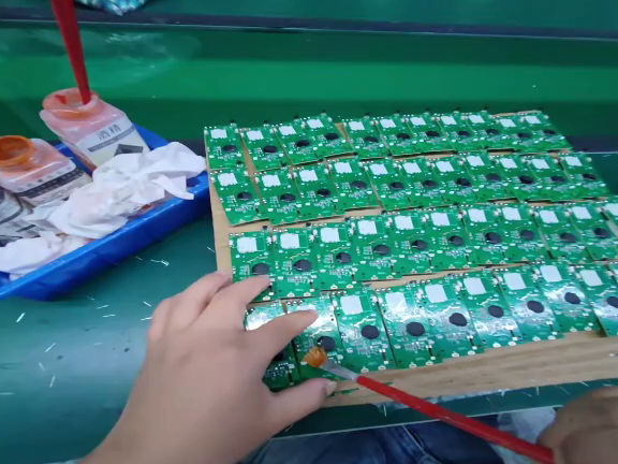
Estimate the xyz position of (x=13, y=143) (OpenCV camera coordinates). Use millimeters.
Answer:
(-232, -91, 268)

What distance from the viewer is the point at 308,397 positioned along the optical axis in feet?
0.597

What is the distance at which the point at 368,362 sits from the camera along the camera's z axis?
0.691ft

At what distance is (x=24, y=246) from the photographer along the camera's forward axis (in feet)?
0.900

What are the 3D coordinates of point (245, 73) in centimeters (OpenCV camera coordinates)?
(-15.8, -52.1, 86.4)

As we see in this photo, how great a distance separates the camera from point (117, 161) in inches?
10.93

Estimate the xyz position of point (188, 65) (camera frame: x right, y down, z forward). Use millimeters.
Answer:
(-275, -497, 789)

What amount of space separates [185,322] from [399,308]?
0.139 meters

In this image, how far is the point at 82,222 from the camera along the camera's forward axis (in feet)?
0.834

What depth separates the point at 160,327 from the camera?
18.7 cm

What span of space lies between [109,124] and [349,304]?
10.21 inches

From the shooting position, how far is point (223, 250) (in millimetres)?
250

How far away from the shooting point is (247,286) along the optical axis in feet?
0.680

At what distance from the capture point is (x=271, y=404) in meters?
0.167
